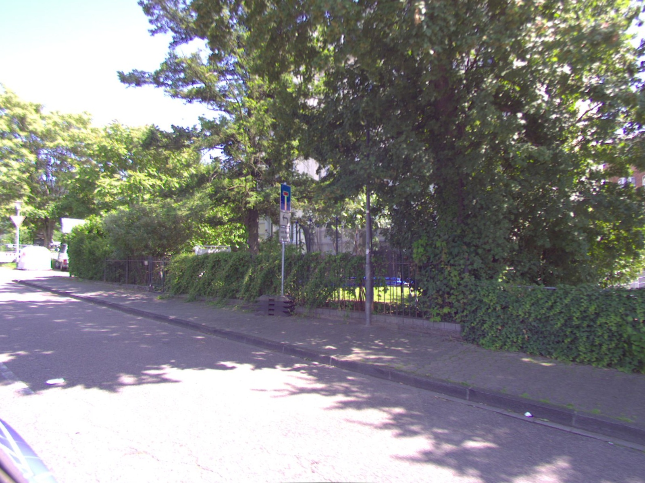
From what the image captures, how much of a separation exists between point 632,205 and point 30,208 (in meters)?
37.9

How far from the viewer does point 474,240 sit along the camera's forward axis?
22.3ft

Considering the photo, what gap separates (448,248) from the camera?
6976 millimetres

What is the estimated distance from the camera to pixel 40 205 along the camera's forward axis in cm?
3315

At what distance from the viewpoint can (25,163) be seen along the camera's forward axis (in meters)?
34.8

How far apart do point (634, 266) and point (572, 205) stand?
4030 mm

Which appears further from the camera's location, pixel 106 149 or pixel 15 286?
pixel 106 149

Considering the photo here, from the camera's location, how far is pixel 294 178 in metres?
17.0

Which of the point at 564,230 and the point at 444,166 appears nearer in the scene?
the point at 444,166

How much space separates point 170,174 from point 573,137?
3043cm

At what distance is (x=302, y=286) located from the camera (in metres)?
9.28

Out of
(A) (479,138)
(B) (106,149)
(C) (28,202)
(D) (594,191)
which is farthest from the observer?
(C) (28,202)

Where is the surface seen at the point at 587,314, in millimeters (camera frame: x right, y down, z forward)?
(3532, 948, 5303)

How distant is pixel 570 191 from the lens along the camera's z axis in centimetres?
684

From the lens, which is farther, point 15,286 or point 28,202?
point 28,202

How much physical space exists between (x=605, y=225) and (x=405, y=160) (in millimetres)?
4009

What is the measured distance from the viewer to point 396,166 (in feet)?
20.2

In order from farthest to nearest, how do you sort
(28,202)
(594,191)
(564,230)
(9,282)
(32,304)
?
1. (28,202)
2. (9,282)
3. (32,304)
4. (564,230)
5. (594,191)

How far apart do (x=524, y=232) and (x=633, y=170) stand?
301 cm

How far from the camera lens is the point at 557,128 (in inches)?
231

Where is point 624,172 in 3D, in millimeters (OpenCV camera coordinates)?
(6336, -1401, 8327)

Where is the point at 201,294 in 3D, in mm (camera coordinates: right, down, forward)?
(-3495, 1486, 11711)

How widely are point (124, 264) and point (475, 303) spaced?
52.5 ft
